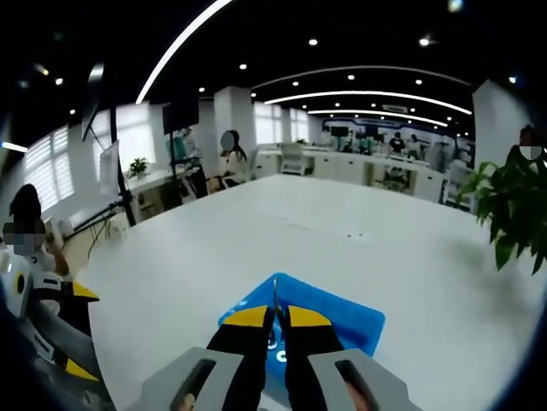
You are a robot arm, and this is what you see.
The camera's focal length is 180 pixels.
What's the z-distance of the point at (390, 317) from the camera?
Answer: Close to 20.7 cm.
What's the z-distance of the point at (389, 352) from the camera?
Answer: Close to 15.5 cm.
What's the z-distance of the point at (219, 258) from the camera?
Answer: Close to 38.0 cm.
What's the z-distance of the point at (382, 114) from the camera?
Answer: Close to 418.8 cm.
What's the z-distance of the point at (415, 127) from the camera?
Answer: Close to 367.3 cm.
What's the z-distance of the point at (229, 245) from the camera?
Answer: Close to 42.6 cm.
